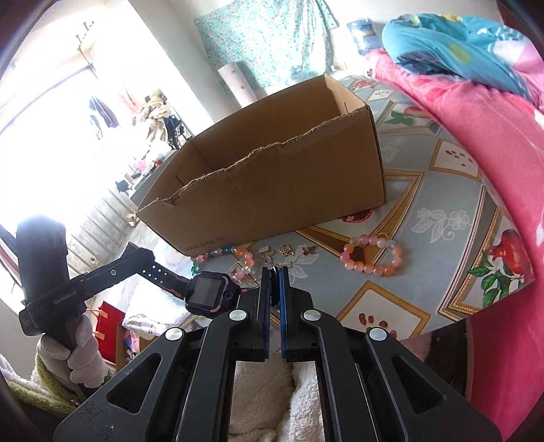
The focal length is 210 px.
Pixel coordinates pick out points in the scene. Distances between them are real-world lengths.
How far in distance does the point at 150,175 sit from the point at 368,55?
1.613 metres

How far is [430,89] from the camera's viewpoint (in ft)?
0.885

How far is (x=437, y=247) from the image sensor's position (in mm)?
142

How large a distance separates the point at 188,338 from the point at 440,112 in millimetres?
431

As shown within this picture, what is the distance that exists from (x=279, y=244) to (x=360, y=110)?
168 millimetres

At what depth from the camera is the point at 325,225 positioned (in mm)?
232

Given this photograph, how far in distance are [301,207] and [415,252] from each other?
124 mm

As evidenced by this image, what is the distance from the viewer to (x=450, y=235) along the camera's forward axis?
0.136 m

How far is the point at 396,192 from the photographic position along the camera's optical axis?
207 millimetres

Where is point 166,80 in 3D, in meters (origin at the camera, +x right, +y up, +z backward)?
(-1.033, 1.342, -1.410)

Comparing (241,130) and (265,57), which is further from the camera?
(265,57)

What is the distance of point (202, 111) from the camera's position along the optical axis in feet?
5.454

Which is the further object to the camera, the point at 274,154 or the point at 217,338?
the point at 274,154

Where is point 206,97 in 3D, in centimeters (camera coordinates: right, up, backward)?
(-68.6, 122.2, -167.2)

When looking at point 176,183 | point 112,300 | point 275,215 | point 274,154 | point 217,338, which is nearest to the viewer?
point 217,338

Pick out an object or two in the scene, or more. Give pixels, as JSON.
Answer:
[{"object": "dark smartwatch", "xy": [207, 292]}, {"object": "blue quilt", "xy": [459, 48]}, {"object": "pink bead bracelet", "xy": [374, 258]}]

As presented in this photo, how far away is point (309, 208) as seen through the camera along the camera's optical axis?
0.722ft

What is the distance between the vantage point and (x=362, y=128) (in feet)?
0.480
